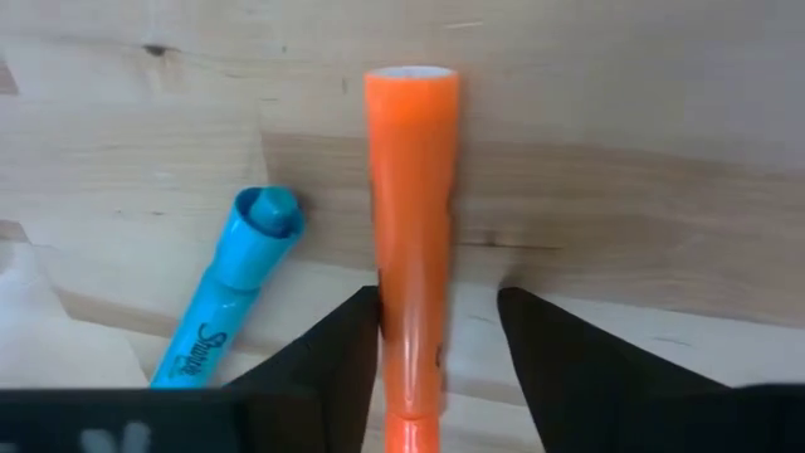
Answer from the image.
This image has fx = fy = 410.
A tool is carried from the orange marker at <411, 215> straight over to the light-blue marker at <239, 283>. Does it head left or right in the picture?
Answer:
Left
Tapping the light-blue marker at <239, 283> on its right side as the camera sees it: will that move the light-blue marker at <239, 283> away from the orange marker at <411, 215>?
Answer:
Yes
